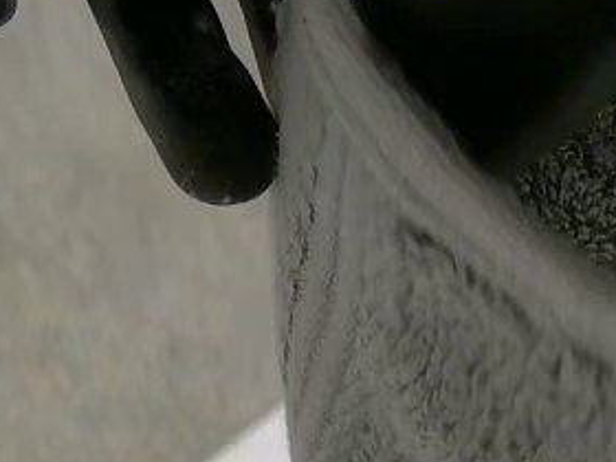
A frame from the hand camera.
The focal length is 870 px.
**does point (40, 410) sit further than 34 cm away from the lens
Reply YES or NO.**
YES

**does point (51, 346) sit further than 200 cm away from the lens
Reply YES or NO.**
NO

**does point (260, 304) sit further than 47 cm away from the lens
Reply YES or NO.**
YES

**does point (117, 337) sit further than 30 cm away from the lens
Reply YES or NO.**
YES

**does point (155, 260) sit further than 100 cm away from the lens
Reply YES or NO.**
NO

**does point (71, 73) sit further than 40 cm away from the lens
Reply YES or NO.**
YES

